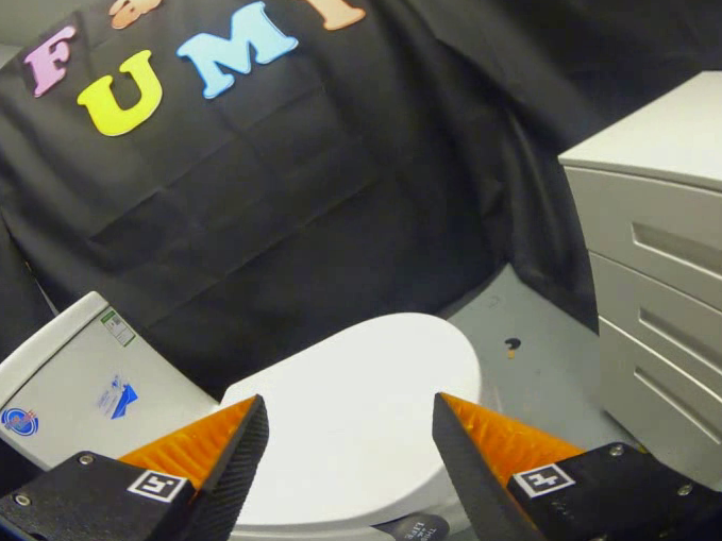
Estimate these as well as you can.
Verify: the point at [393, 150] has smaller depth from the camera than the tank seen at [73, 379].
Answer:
no
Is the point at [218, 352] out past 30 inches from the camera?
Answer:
yes
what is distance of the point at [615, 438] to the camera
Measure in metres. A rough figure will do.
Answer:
0.47 metres
